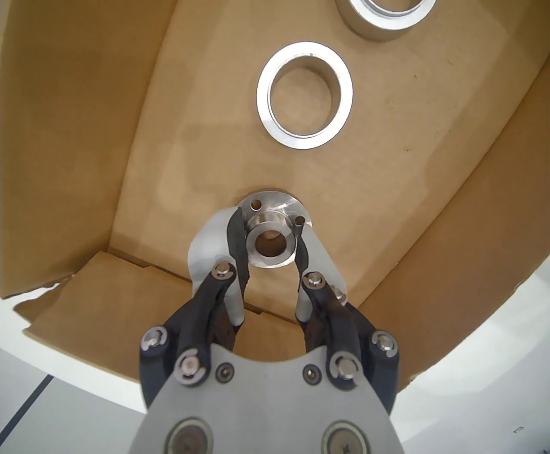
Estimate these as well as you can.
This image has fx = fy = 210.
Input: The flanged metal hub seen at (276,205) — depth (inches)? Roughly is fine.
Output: Maybe 5 in.
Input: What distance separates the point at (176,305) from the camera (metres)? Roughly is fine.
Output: The camera is 0.14 m from the point at (176,305).
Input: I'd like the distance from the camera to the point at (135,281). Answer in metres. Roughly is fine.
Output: The depth is 0.14 m.
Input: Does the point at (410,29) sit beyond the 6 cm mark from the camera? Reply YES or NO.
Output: YES
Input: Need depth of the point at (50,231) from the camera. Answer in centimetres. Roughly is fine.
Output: Close to 11 cm.
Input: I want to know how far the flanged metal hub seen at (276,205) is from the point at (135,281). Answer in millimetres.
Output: I'd say 110 mm.
